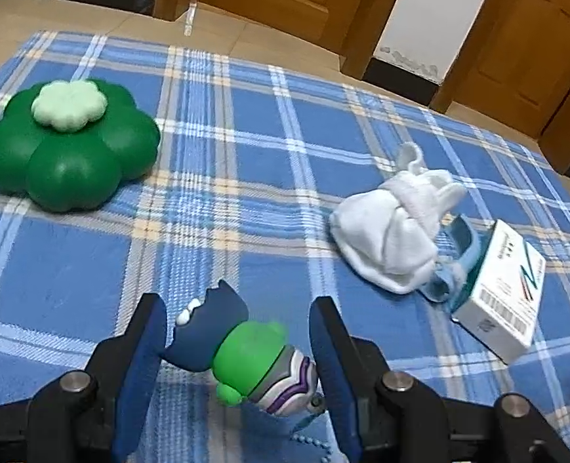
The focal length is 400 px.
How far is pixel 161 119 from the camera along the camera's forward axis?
24.0 centimetres

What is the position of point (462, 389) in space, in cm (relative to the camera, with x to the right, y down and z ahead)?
(9.1, 8.0, 17.9)

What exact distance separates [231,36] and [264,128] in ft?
5.21

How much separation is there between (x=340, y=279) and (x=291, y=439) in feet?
0.28

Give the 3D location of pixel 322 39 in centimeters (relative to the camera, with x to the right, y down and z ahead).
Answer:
(19.8, -92.2, 178.9)

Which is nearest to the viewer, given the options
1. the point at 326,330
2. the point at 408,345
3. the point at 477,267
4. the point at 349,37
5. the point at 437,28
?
the point at 326,330

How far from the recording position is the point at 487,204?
0.29m

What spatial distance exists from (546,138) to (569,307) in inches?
89.43

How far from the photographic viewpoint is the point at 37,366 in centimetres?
12.6

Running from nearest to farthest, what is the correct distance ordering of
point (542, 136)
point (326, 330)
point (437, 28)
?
point (326, 330) < point (437, 28) < point (542, 136)

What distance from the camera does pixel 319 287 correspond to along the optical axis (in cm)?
19.4

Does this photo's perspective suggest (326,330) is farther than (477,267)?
No

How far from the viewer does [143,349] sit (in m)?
0.09

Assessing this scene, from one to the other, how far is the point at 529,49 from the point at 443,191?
2101 millimetres

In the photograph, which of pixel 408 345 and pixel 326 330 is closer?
pixel 326 330

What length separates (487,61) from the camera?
5.759ft

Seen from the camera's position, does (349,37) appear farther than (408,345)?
Yes

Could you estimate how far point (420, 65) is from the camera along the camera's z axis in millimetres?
1630

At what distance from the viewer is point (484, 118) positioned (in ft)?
6.36

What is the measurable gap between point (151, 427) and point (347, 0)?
6.255ft

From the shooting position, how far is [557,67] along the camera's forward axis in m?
1.72

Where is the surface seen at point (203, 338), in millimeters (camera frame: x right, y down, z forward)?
(-22, 29, 105)
